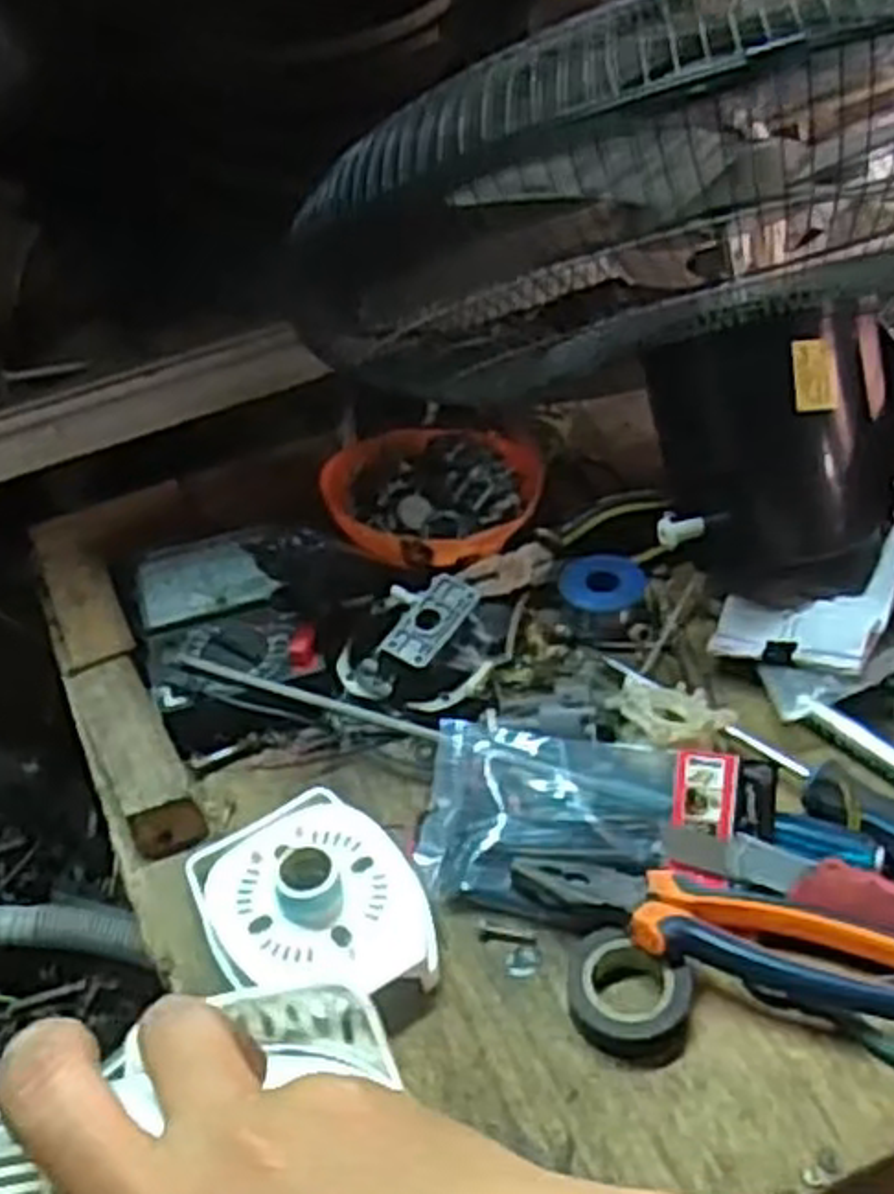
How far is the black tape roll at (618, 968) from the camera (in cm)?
56.0
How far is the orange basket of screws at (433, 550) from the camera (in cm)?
81.5
